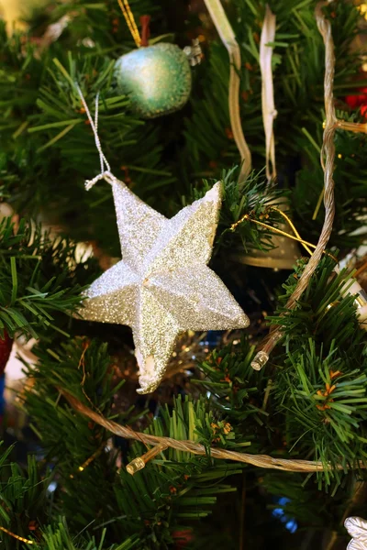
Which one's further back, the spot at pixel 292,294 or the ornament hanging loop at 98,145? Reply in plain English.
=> Of the spot at pixel 292,294 and the ornament hanging loop at 98,145, the more remote from the camera is the ornament hanging loop at 98,145.
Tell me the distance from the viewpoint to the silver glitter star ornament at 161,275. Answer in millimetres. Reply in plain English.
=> The distance from the camera to the silver glitter star ornament at 161,275 is 370 mm.
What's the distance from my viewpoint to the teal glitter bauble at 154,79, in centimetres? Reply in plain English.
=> The z-distance from the camera to the teal glitter bauble at 154,79 is 41.0 cm.
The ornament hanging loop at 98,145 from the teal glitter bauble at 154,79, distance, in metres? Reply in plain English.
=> A string stretched from the ornament hanging loop at 98,145 to the teal glitter bauble at 154,79 would measure 0.044 m.
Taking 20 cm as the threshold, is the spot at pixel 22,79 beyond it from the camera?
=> Yes
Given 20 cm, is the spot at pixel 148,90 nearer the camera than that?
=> No
